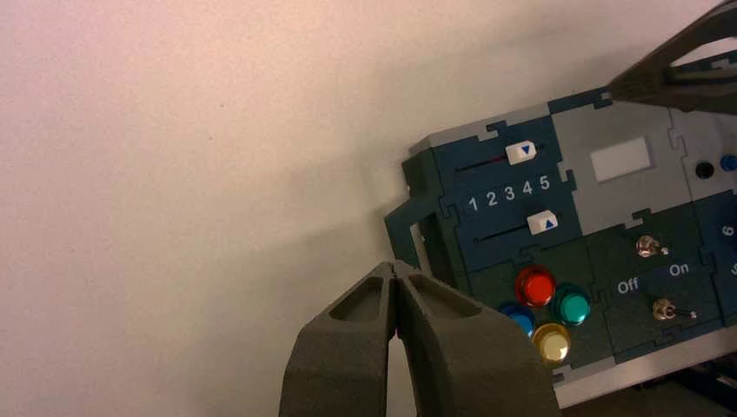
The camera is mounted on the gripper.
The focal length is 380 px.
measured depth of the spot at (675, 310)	29.5 cm
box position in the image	(513, 195)
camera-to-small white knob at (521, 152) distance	27.6 cm
